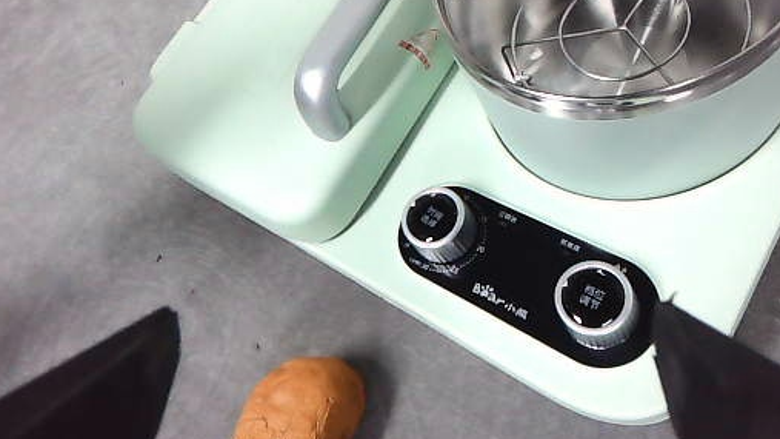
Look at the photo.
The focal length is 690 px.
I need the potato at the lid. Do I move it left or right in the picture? right
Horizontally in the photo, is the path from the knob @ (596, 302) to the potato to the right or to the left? left
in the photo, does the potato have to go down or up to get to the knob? up
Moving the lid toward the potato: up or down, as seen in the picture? down
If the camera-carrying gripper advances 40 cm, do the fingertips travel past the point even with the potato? Yes.
